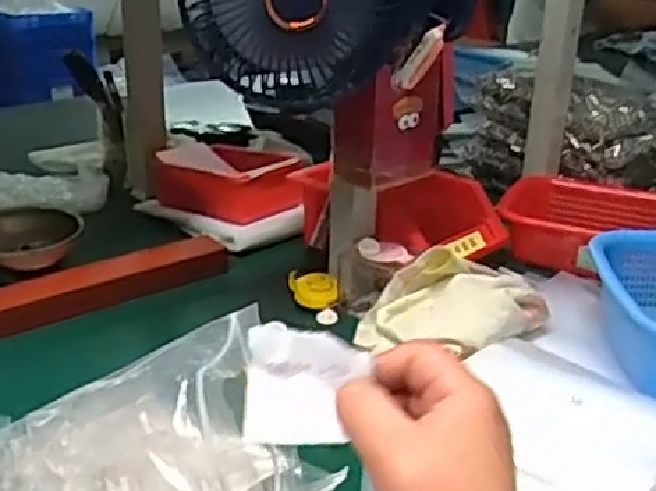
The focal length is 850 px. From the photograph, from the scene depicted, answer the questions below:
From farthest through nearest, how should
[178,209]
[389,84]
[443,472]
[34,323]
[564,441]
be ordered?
[178,209] > [34,323] > [389,84] > [564,441] > [443,472]

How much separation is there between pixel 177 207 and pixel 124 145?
4.23 inches

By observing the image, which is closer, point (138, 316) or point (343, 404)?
point (343, 404)

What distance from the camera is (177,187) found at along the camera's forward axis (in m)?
0.918

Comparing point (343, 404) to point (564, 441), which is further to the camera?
point (564, 441)

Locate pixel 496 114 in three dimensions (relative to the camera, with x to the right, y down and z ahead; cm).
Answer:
(20.4, -15.8, 101.5)

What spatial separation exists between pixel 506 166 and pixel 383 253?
354 mm

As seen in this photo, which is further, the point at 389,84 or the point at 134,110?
the point at 134,110

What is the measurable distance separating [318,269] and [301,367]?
38.3 cm

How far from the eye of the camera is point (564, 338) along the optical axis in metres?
0.710

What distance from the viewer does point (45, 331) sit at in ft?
2.510

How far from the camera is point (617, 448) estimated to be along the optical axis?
51.5cm

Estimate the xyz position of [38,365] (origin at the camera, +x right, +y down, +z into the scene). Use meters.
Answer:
(-0.256, 0.107, 0.769)

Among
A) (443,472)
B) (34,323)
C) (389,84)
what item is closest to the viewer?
(443,472)

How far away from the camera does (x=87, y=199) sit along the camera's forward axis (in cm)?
93.6

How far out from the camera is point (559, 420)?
547 millimetres

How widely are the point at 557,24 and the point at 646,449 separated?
525 millimetres

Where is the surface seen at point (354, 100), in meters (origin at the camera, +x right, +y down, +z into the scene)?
(0.020, -0.109, 0.640)

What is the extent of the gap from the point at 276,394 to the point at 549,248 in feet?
1.627

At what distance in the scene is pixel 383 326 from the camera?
2.196 ft

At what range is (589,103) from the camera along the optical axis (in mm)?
944

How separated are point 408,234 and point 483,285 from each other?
0.098 metres

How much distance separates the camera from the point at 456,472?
0.334 m
